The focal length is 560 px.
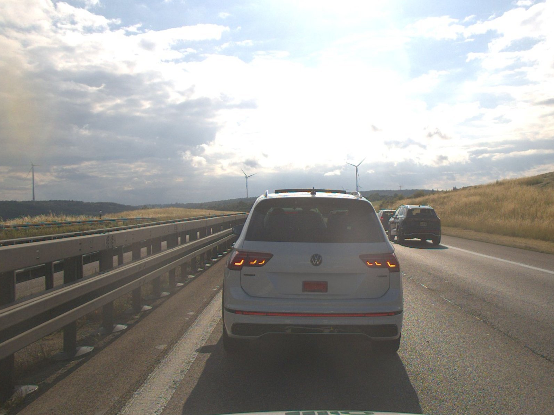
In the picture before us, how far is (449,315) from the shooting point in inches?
307

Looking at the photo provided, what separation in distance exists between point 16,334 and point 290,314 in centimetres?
220

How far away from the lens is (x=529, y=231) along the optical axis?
29.8 meters

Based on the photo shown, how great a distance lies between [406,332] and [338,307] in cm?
68

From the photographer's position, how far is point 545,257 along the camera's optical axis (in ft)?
59.1

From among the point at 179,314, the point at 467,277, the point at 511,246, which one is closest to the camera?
the point at 179,314

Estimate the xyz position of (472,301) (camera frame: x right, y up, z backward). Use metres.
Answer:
(3.22, -1.47, -9.09)

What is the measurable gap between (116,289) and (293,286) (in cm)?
250

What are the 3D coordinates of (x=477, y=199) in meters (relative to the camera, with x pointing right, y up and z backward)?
(20.83, 0.77, -57.31)

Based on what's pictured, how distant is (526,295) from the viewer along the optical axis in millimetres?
9664

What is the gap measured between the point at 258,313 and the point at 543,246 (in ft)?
69.0

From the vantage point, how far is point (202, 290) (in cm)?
1018

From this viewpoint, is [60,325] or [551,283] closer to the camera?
[60,325]

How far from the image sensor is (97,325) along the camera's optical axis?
8051mm

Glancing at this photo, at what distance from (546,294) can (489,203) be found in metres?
45.4

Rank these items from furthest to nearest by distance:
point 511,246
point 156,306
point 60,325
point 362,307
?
point 511,246
point 156,306
point 362,307
point 60,325

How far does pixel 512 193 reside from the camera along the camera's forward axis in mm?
54566

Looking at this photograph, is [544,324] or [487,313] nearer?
[544,324]

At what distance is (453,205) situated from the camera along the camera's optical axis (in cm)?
6287

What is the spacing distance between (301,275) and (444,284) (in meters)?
6.79

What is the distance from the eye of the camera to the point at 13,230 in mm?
32493

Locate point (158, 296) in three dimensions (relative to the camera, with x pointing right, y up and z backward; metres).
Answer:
(-2.12, -1.52, -10.12)

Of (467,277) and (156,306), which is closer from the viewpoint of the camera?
(156,306)
